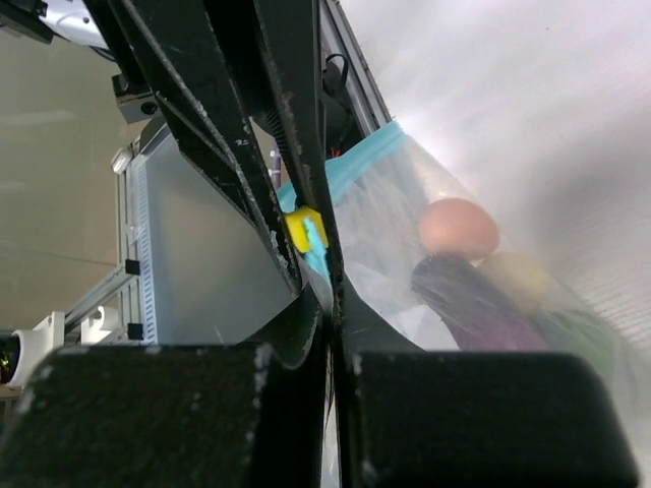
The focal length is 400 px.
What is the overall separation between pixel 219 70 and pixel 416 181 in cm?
31.6

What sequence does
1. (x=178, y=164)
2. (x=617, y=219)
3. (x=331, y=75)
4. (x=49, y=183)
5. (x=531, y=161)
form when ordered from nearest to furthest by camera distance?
(x=617, y=219) < (x=531, y=161) < (x=331, y=75) < (x=178, y=164) < (x=49, y=183)

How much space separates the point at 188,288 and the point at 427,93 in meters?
0.440

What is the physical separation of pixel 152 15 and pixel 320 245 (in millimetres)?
79

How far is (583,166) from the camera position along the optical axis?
0.308 metres

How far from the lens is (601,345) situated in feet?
0.916

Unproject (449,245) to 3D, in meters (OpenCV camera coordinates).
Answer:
(0.111, -0.001, 0.370)

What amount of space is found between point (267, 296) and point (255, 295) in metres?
0.021

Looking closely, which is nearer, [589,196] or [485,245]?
[589,196]

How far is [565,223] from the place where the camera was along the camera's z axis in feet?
1.011

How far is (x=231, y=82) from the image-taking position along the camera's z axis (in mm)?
111

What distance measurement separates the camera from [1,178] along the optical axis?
1.213m

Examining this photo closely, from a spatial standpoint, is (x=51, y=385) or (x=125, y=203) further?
(x=125, y=203)

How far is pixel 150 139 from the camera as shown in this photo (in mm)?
781

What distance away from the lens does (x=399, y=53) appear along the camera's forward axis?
447mm

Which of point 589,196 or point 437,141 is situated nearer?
point 589,196

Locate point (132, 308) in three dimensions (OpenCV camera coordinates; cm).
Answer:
(-35.3, 11.0, 70.7)

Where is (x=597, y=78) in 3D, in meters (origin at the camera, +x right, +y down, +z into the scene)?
(0.215, -0.135, 0.315)

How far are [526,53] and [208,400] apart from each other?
1.365 ft

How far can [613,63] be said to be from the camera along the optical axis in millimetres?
310

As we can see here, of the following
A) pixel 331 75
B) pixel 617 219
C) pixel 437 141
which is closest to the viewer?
pixel 617 219

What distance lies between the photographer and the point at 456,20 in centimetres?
40.8

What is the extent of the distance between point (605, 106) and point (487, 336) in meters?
0.204
